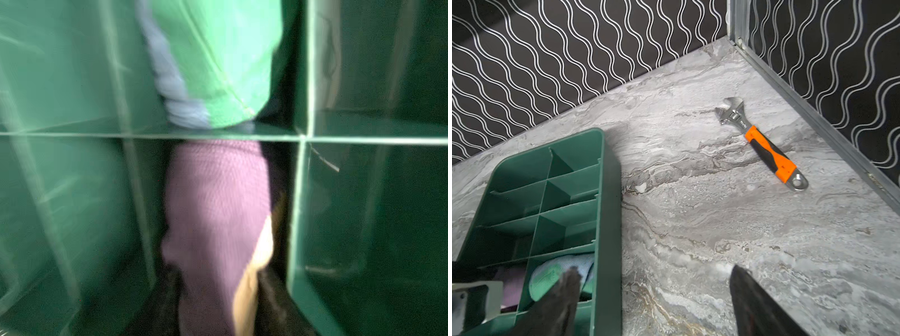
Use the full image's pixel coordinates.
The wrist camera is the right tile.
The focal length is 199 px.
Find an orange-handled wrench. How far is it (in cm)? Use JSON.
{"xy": [762, 142], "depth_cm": 30.3}
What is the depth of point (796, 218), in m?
0.25
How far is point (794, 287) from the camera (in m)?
0.22
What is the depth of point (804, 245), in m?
0.24
